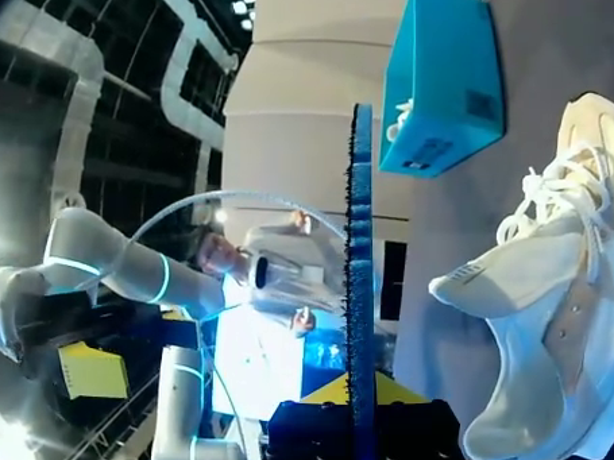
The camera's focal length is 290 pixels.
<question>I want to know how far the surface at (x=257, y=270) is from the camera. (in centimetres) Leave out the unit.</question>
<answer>124.1</answer>
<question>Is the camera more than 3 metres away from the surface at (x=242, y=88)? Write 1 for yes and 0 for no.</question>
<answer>0</answer>
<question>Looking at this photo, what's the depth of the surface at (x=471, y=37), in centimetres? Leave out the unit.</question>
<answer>32.2</answer>
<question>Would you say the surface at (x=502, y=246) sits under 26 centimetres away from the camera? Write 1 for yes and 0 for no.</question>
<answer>1</answer>
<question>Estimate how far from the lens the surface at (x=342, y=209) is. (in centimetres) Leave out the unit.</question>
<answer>193.9</answer>
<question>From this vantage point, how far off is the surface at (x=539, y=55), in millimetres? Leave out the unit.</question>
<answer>213</answer>
